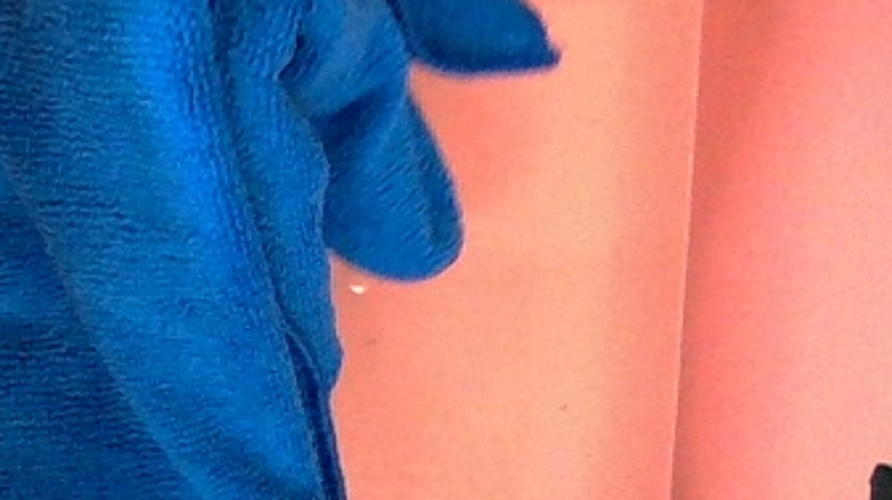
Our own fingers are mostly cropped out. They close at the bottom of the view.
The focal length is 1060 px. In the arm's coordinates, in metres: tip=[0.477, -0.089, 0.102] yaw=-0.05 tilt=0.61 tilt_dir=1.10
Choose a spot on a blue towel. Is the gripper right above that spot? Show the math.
Blue towel: at (136, 263)
Spot straight below the gripper: (181, 364)
Offset right in the image ≈ -0.010 m
Offset up in the image ≈ 0.022 m
Image right, in the arm's axes = (cos(yaw), sin(yaw)) = (cos(-0.05), sin(-0.05)) = (0.999, -0.050)
Image up, in the arm's axes = (-sin(yaw), cos(yaw)) = (0.050, 0.999)
Move = offset right × image right + offset up × image up = -0.010 × (0.999, -0.050) + 0.022 × (0.050, 0.999) = (-0.009, 0.022) m
Target = tip + move = (0.477, -0.089) + (-0.009, 0.022) = (0.468, -0.067) m
Distance to move = √((-0.009)² + 0.022²) = 0.024 m
Lined up (within 0.02 m)? 0.024 ≥ 0.02, so no
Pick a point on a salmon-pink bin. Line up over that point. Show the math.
Salmon-pink bin: at (821, 128)
Spot straight below the gripper: (181, 364)
Offset right in the image ≈ 0.177 m
Offset up in the image ≈ 0.062 m
Image right, in the arm's axes = (cos(yaw), sin(yaw)) = (cos(-0.05), sin(-0.05)) = (0.999, -0.050)
Image up, in the arm's axes = (-sin(yaw), cos(yaw)) = (0.050, 0.999)
Move = offset right × image right + offset up × image up = 0.177 × (0.999, -0.050) + 0.062 × (0.050, 0.999) = (0.180, 0.053) m
Target = tip + move = (0.477, -0.089) + (0.180, 0.053) = (0.657, -0.036) m
Distance to move = √(0.180² + 0.053²) = 0.188 m
Already lined up (within 0.02 m)? 0.188 ≥ 0.02, so no
